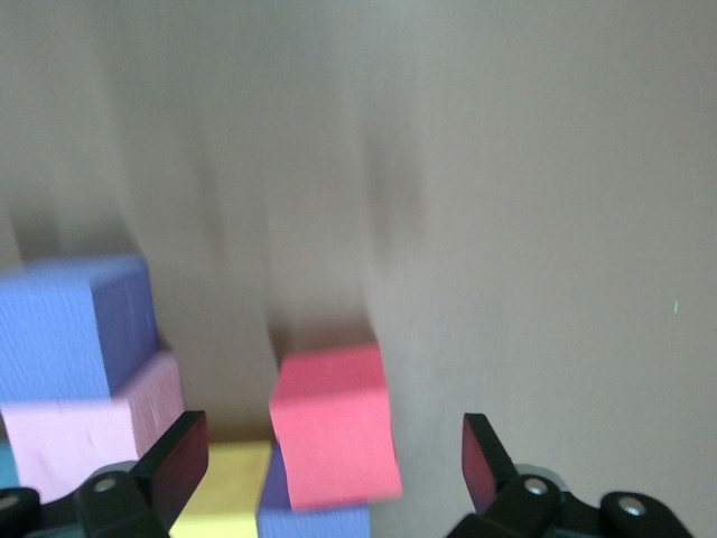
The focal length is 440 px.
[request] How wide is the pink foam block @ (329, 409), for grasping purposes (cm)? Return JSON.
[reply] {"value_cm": 5.5}
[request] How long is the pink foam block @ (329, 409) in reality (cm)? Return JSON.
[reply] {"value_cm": 8.2}
